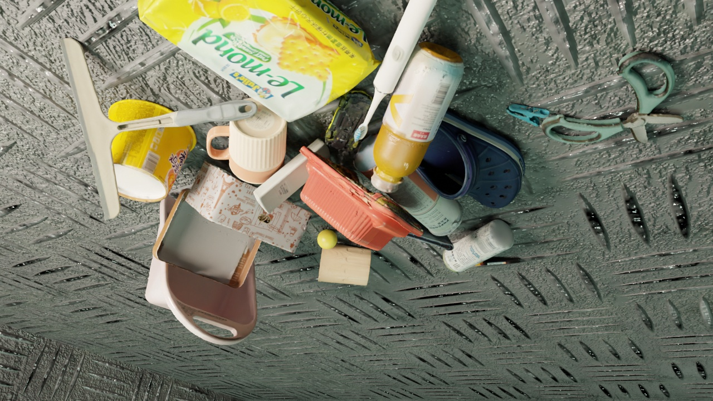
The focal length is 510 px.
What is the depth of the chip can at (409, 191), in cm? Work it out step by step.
Opposite edges: (359, 148), (457, 227)
Real size parallel to the image plane ≈ 20.0 cm
Size in pixels = √((457 - 359)² + (227 - 148)²) = 126 px
Distance from the camera = focal length · real size / size in pixels = 510 · 20.0 / 126 = 81.0 cm
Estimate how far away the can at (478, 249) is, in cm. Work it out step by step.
Opposite edges: (444, 263), (511, 229)
Real size parallel to the image plane ≈ 14.3 cm
Size in pixels = √((511 - 444)² + (263 - 229)²) = 75 px
Distance from the camera = focal length · real size / size in pixels = 510 · 14.3 / 75 = 97.2 cm
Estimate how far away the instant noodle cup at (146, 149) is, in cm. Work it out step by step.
Opposite edges: (150, 101), (150, 202)
Real size parallel to the image plane ≈ 15.5 cm
Size in pixels = 202 - 101 = 101 px
Distance from the camera = focal length · real size / size in pixels = 510 · 15.5 / 101 = 78.3 cm
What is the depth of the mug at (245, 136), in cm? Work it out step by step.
Opposite edges: (213, 127), (274, 172)
Real size parallel to the image plane ≈ 11.1 cm
Size in pixels = √((274 - 213)² + (172 - 127)²) = 76 px
Distance from the camera = focal length · real size / size in pixels = 510 · 11.1 / 76 = 74.5 cm
